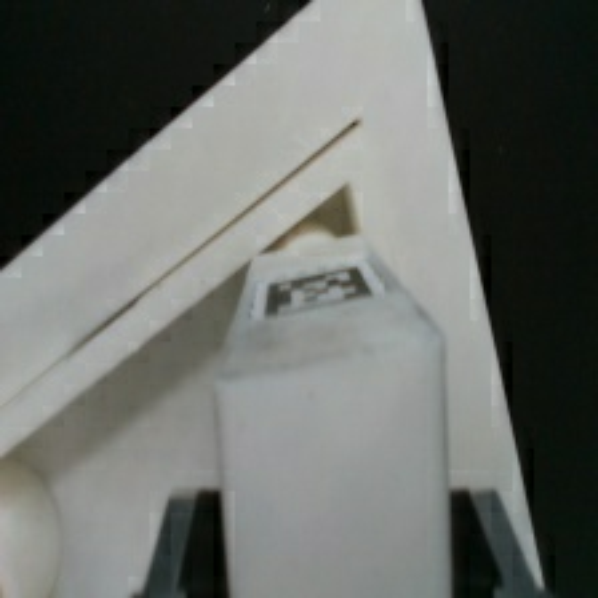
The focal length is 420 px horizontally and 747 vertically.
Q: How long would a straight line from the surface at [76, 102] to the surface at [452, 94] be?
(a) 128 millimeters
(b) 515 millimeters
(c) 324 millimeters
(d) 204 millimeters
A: (a)
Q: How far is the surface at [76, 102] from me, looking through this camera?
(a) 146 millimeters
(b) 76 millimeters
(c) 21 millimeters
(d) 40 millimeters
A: (a)
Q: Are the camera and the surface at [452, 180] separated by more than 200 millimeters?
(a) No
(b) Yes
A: (a)
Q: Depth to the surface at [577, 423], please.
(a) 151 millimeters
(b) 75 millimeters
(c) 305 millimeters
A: (a)
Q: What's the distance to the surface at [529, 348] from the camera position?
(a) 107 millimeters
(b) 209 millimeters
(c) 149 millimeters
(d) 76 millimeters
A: (c)
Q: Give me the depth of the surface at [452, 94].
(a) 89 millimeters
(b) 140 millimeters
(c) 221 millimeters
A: (b)
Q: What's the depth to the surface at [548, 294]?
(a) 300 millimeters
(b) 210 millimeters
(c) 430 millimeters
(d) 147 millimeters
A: (d)
